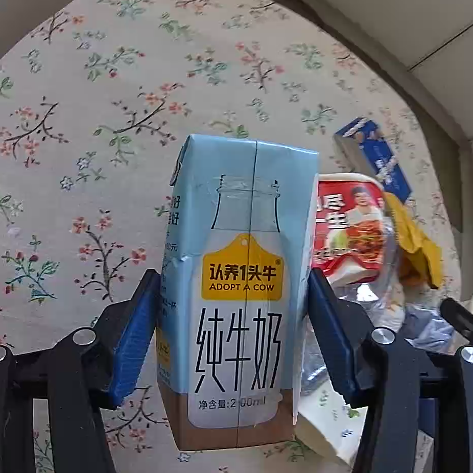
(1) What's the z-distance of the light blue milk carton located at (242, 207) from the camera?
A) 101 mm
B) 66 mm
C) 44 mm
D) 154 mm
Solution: A
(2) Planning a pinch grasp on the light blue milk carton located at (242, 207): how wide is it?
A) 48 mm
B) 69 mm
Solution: A
